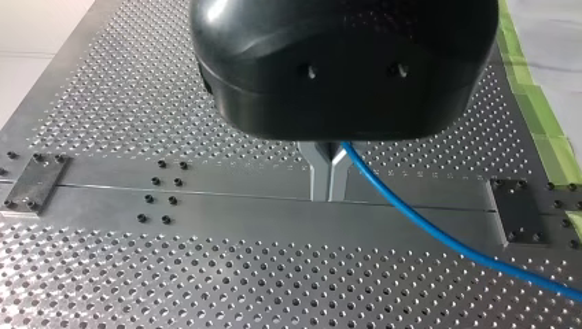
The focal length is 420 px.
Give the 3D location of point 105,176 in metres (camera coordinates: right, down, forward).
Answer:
(-0.260, -0.002, 0.570)

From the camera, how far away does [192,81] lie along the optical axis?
70.5 centimetres

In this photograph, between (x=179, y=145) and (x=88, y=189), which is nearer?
(x=88, y=189)

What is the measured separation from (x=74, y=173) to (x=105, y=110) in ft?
0.43

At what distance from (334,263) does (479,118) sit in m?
0.35

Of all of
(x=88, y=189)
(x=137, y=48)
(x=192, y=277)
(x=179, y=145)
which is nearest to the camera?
(x=192, y=277)

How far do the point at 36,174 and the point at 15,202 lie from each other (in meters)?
0.05

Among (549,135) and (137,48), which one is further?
(137,48)

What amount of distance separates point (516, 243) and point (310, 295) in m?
0.26

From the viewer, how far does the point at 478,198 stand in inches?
21.82

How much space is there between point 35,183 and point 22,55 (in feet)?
1.13

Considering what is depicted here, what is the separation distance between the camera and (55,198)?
54.4 cm

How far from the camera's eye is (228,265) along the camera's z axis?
1.595ft

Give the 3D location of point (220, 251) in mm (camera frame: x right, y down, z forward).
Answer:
(-90, 89, 498)

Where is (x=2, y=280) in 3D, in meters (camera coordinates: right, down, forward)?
(-0.331, 0.116, 0.469)

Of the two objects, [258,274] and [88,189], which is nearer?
[258,274]

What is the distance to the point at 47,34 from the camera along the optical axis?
80.2 centimetres

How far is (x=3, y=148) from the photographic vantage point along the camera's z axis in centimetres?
59.7

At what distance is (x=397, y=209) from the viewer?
1.774 ft

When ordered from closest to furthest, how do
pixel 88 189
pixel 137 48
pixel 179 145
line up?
1. pixel 88 189
2. pixel 179 145
3. pixel 137 48

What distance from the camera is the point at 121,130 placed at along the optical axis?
0.63 meters

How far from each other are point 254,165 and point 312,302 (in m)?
0.21

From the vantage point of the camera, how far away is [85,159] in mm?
588
